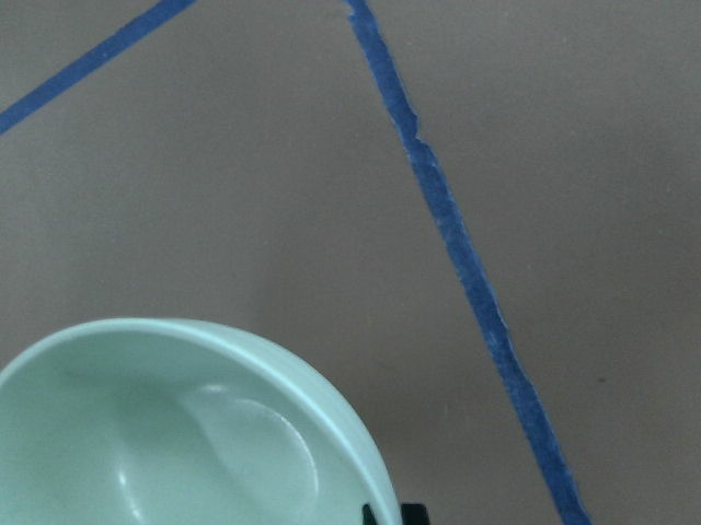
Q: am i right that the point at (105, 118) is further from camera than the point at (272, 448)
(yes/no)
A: yes
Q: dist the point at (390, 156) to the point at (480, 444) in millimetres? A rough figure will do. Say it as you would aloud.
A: one hundred sixteen millimetres
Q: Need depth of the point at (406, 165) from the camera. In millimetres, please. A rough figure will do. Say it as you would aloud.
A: one hundred ninety-six millimetres
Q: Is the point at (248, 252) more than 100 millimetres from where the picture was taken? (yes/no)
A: yes
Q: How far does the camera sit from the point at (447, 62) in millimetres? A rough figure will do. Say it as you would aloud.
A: one hundred ninety millimetres
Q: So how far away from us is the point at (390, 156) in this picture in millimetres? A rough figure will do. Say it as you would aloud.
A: one hundred ninety-eight millimetres
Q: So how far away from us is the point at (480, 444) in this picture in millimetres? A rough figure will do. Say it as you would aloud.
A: one hundred ninety-three millimetres
